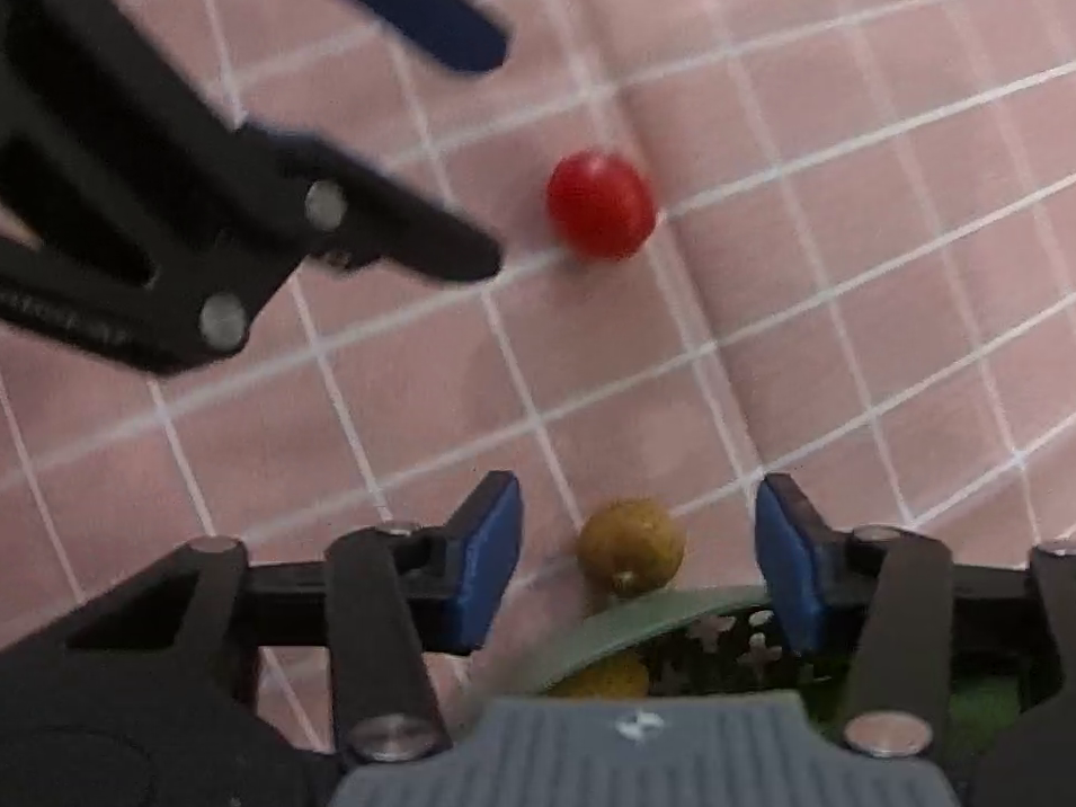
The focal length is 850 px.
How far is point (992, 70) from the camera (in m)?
0.271
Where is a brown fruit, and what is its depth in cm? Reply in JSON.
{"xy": [628, 548], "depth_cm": 20.0}
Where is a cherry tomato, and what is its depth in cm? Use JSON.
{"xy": [602, 207], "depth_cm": 20.8}
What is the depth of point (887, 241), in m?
0.252
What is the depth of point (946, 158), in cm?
26.2
